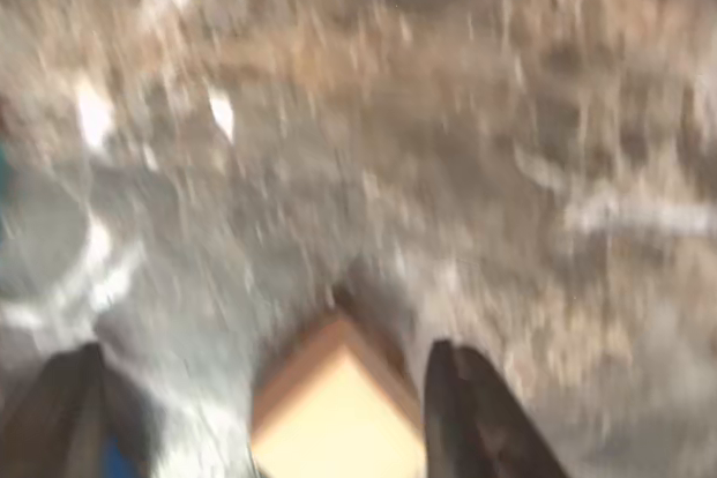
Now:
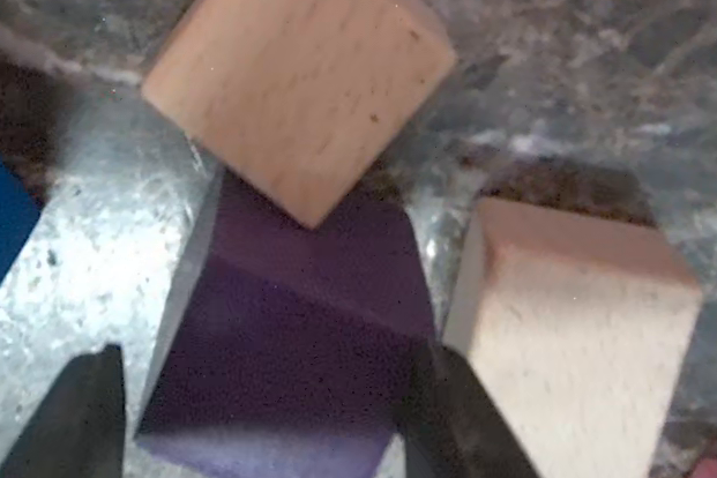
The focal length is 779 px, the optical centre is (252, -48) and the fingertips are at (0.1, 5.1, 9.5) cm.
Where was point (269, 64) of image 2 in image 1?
[327, 444]
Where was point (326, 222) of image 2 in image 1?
out of view
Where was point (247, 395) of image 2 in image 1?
out of view
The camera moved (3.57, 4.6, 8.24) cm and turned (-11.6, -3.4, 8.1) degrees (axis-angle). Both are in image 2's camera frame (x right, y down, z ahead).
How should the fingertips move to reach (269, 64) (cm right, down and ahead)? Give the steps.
In image 1: (327, 444)
Lens distortion: small, but non-square pixels can throw off triangulation
Depth ≈ 9.8 cm
Right of the camera = (x - centre x) × depth / focal length = (269 - 252) × 9.8 / 779 = 0.2 cm
Down from the camera = (y - centre y) × depth / focal length = (64 - (-48)) × 9.8 / 779 = 1.4 cm
From the fingertips = (right, down, depth) - fingertips = (0.2, 1.4, 9.8) - (0.1, 5.1, 9.5) = (0.1, -3.7, 0.3) cm
Between the fingers? no
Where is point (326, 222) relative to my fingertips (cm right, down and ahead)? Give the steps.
In image 1: out of view, so can't triangulate
Depth ≈ 11.0 cm
Right of the camera ≈ 1.0 cm
Down from the camera ≈ 3.5 cm
From the fingertips = (right, down, depth) - fingertips = (1.0, 3.5, 11.0) - (0.1, 5.1, 9.5) = (0.9, -1.6, 1.5) cm
Between the fingers? no
